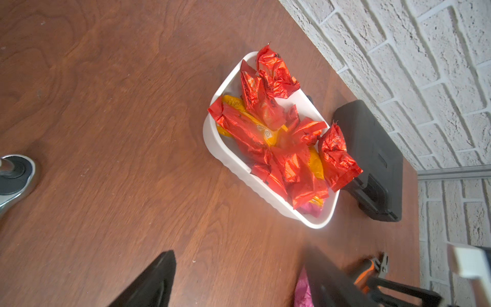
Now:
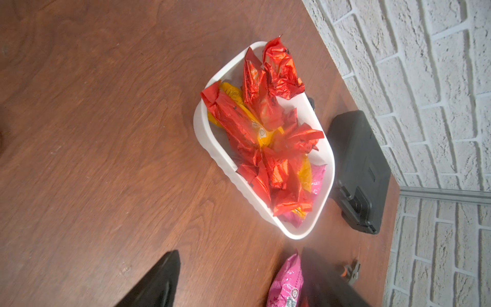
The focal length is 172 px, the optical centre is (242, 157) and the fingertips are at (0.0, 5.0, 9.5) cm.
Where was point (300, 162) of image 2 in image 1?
[308, 154]
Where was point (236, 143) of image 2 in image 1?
[246, 147]
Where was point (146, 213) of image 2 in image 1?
[167, 222]
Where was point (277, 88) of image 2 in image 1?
[274, 90]
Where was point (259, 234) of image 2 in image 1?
[277, 233]
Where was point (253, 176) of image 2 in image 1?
[266, 174]
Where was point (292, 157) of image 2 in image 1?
[300, 150]
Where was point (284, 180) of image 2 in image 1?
[297, 173]
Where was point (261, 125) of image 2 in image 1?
[265, 127]
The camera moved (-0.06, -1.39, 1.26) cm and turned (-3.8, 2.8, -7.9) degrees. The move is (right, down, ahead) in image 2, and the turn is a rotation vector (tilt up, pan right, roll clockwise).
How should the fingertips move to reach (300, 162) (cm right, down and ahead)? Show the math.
Same point in image 1: (308, 154)
Lens distortion: small, but non-square pixels can throw off triangulation
Depth by eye ≈ 22.9 cm
Right of the camera = (x - centre x) * depth / focal length = (300 - 242) * 22.9 / 172 = 7.7 cm
Down from the camera = (y - centre y) * depth / focal length = (162 - 157) * 22.9 / 172 = 0.7 cm
Offset = (right, down, depth) - fingertips = (7.7, 0.7, 22.9) - (0.0, 5.0, 9.5) = (7.7, -4.3, 13.4) cm
Would closing now pinch that exact spot? no
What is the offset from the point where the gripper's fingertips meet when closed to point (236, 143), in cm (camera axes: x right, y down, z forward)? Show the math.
Same point in image 1: (246, 147)
Lens distortion: small
Corrected for the turn = (246, 147) rotated by (3.8, -2.8, 7.9) degrees = (240, 136)
Shift in y = 136 - 143 = -7 px, too small to triangulate
Depth by eye ≈ 19.3 cm
Right of the camera ≈ -0.6 cm
Down from the camera ≈ -1.4 cm
Offset = (right, down, depth) - fingertips = (-0.6, -1.4, 19.3) - (0.0, 5.0, 9.5) = (-0.6, -6.4, 9.8) cm
Would closing now pinch that exact spot? no
